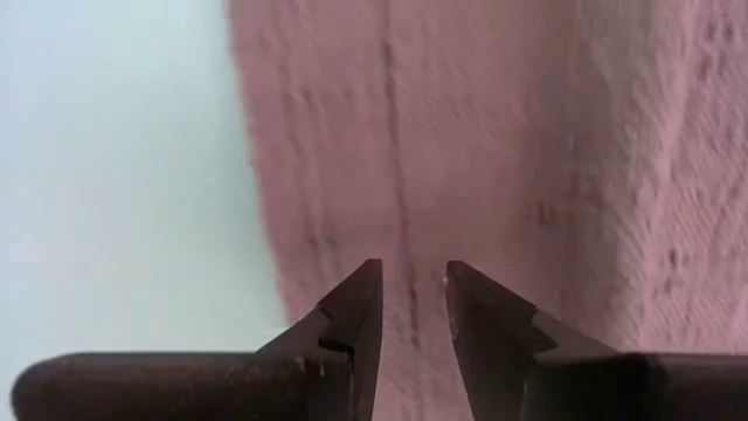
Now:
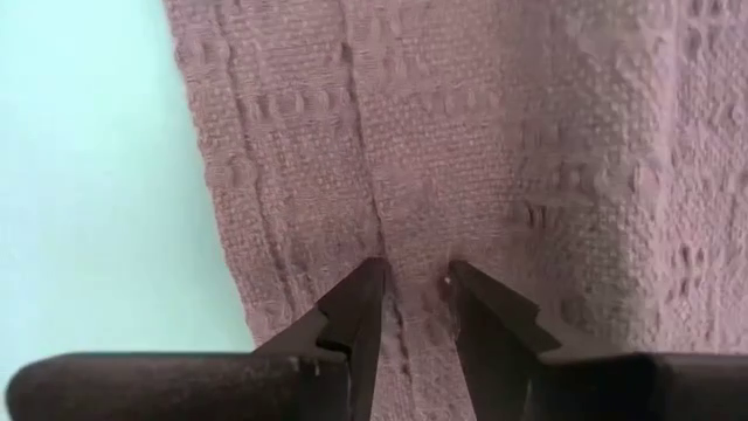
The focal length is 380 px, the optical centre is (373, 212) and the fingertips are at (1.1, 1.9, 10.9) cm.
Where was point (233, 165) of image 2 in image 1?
[278, 150]
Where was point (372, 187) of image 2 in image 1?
[401, 178]
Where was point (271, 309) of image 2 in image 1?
[303, 280]
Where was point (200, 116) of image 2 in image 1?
[252, 104]
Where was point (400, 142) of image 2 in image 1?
[430, 140]
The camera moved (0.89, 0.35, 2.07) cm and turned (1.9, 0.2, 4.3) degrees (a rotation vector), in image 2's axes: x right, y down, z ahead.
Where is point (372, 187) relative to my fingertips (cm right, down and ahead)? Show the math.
Match in image 1: (401, 178)
Lens distortion: small
Corrected for the turn = (401, 178) rotated by (-1.9, -0.2, -4.3) degrees = (397, 189)
Shift in x = 397 - 372 = 25 px
Pixels from centre = 397 - 373 = 24 px
Depth = (focal length · move right - pixels from centre · move ahead) / shift = (380 · 0.89 - 24 · 2.07) / 25 = (338.2 - 49.68) / 25 = 288.52 / 25 = 11.5 cm
Right of the camera = (x - centre x) · depth / focal length = (372 - 373) · 11.5 / 380 = 0.0 cm
Down from the camera = (y - centre y) · depth / focal length = (187 - 212) · 11.5 / 380 = -0.8 cm
From the fingertips = (right, down, depth) - fingertips = (0.0, -0.8, 11.5) - (1.1, 1.9, 10.9) = (-1.1, -2.7, 0.6) cm
Between the fingers? no
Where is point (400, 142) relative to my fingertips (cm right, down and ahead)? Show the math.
Match in image 1: (430, 140)
Lens distortion: small
Corrected for the turn = (430, 140) rotated by (-1.9, -0.2, -4.3) degrees = (423, 149)
Shift in x = 423 - 400 = 23 px
Pixels from centre = 423 - 373 = 50 px
Depth = (focal length · move right - pixels from centre · move ahead) / shift = (380 · 0.89 - 50 · 2.07) / 23 = (338.2 - 103.5) / 23 = 234.7 / 23 = 10.2 cm
Right of the camera = (x - centre x) · depth / focal length = (400 - 373) · 10.2 / 380 = 0.7 cm
Down from the camera = (y - centre y) · depth / focal length = (142 - 212) · 10.2 / 380 = -1.9 cm
From the fingertips = (right, down, depth) - fingertips = (0.7, -1.9, 10.2) - (1.1, 1.9, 10.9) = (-0.4, -3.8, -0.7) cm
Between the fingers? no
